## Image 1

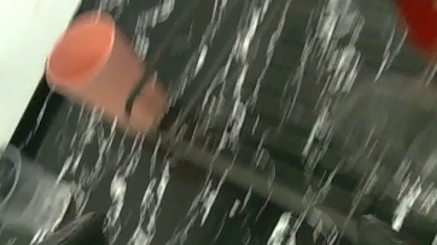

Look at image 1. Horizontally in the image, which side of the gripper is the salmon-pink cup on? Left.
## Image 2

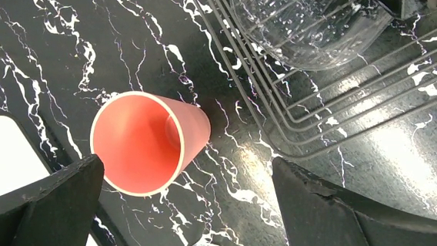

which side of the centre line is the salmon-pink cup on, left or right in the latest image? Left.
